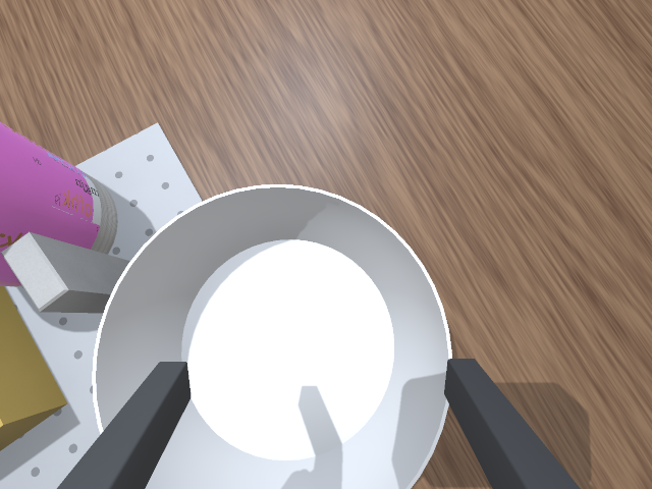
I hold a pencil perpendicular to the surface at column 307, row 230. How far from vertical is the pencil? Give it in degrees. Roughly 74°
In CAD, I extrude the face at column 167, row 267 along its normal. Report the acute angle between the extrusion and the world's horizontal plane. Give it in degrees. Roughly 10°
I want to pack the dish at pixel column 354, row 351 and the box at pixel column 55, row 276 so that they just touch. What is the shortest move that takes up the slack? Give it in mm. Roughly 8mm
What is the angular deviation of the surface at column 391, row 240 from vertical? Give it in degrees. Roughly 5°
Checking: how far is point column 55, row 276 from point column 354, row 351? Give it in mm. Roughly 130mm
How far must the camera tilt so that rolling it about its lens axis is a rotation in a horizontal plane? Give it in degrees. Roughly 12°
